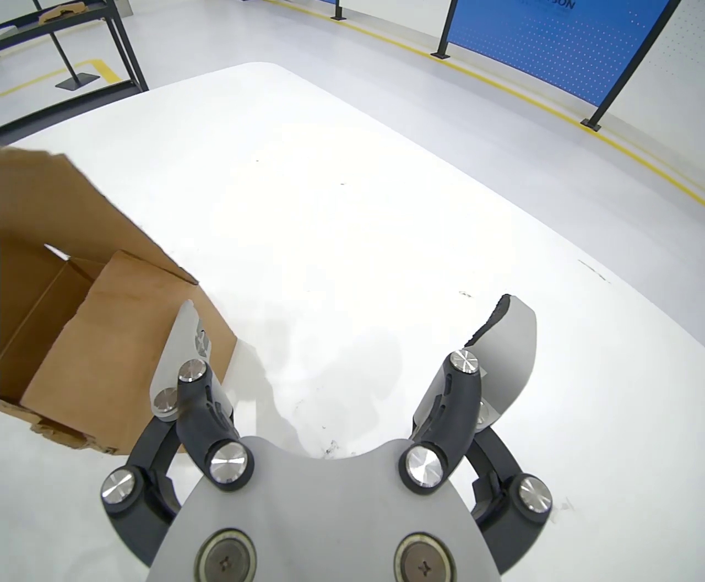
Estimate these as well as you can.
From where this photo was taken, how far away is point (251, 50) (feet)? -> 7.2 ft
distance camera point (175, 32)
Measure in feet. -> 8.1 ft
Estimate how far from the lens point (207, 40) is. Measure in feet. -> 7.7 ft
